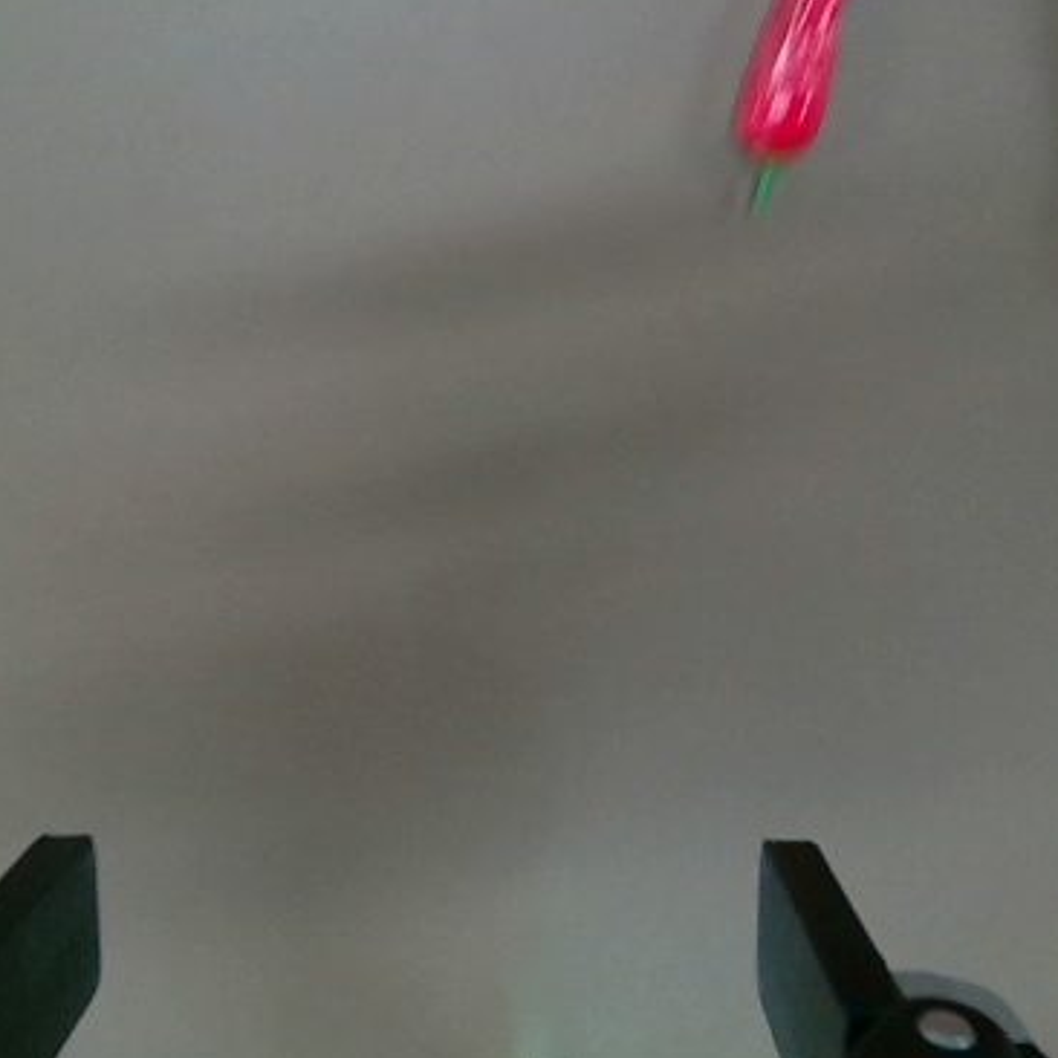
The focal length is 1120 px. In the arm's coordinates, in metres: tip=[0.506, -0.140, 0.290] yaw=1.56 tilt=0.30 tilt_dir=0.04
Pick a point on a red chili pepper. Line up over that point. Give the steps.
Red chili pepper: pixel (793, 59)
Spot straight below the gripper: (463, 310)
Gap right in the image ≈ 0.119 m
Gap up in the image ≈ 0.094 m
Image right, in the arm's axes = (cos(yaw), sin(yaw)) = (cos(1.56), sin(1.56)) = (0.011, 1.000)
Image up, in the arm's axes = (-sin(yaw), cos(yaw)) = (-1.000, 0.011)
Move = gap right × image right + gap up × image up = 0.119 × (0.011, 1.000) + 0.094 × (-1.000, 0.011) = (-0.093, 0.120) m
Goal = tip + move = (0.506, -0.140) + (-0.093, 0.120) = (0.413, -0.020) m
Distance to move = √((-0.093)² + 0.120²) = 0.152 m
Lined up to begin with (within 0.02 m)? 0.152 ≥ 0.02, so no
